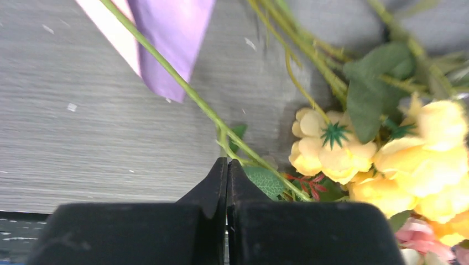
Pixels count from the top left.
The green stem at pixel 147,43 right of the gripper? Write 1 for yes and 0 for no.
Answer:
0
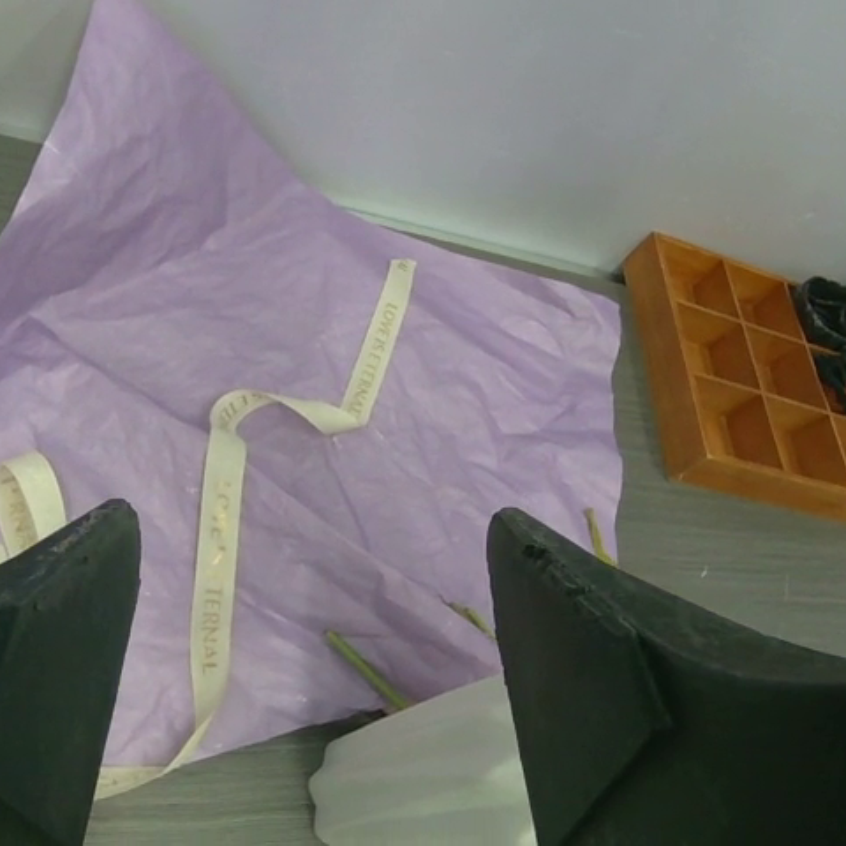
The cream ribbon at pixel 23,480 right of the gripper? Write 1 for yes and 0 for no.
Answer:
0
